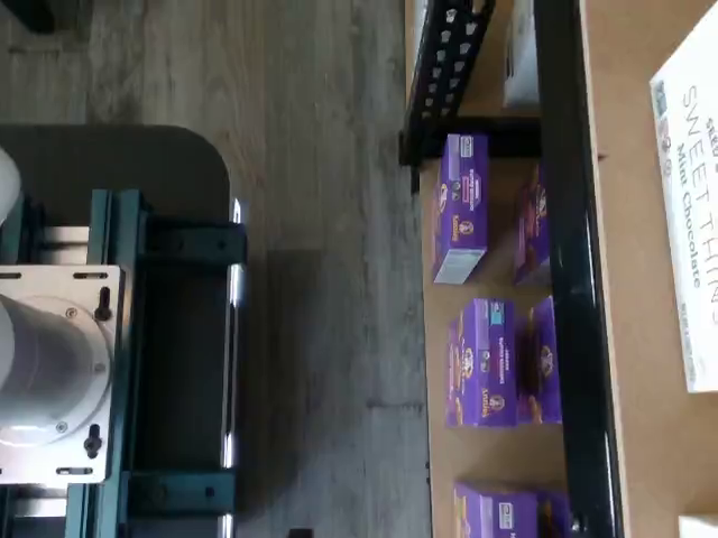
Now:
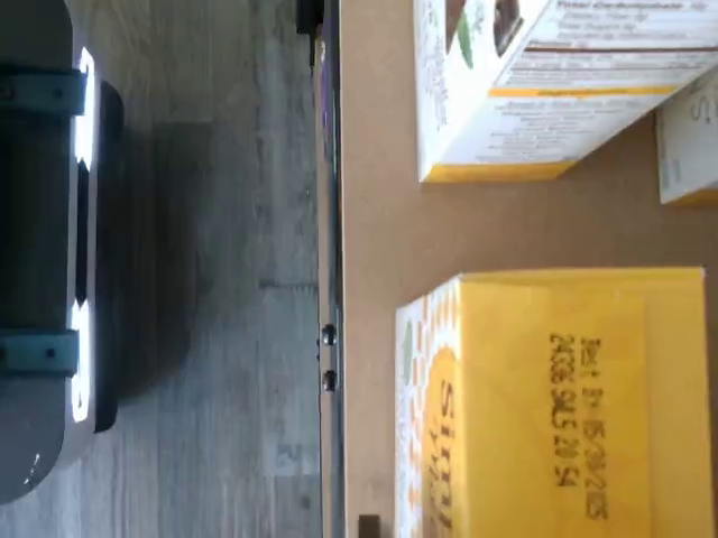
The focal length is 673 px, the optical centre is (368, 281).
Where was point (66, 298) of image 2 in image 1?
[221, 438]
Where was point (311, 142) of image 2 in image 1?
[413, 266]
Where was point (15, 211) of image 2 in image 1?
[175, 351]
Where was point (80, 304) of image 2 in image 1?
[227, 439]
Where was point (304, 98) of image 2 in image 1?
[406, 224]
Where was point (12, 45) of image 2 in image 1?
[176, 199]
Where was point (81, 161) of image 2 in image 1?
[232, 304]
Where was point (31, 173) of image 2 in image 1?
[191, 316]
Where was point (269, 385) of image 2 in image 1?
[377, 507]
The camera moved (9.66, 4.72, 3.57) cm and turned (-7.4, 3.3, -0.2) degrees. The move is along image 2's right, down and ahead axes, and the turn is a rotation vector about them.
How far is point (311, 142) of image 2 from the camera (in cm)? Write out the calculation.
Match in image 1: (413, 266)
Lens distortion: small
Corrected for the turn = (413, 266) rotated by (7.4, -3.3, 0.2) degrees = (375, 178)
Shift in x = 375 - 311 = 64 px
Pixels from centre = 375 - 368 = 7 px
Depth = (focal length * move right - pixels from centre * move ahead) / shift = (673 * 9.66 - 7 * 3.57) / 64 = (6501.18 - 24.99) / 64 = 6476.19 / 64 = 101.2 cm
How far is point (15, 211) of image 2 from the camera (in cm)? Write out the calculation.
Match in image 1: (175, 351)
Lens distortion: small
Corrected for the turn = (175, 351) rotated by (7.4, -3.3, 0.2) degrees = (133, 264)
Shift in x = 133 - 15 = 118 px
Pixels from centre = 133 - 368 = -235 px
Depth = (focal length * move right - pixels from centre * move ahead) / shift = (673 * 9.66 - (-235) * 3.57) / 118 = (6501.18 - (-838.95)) / 118 = 7340.13 / 118 = 62.2 cm
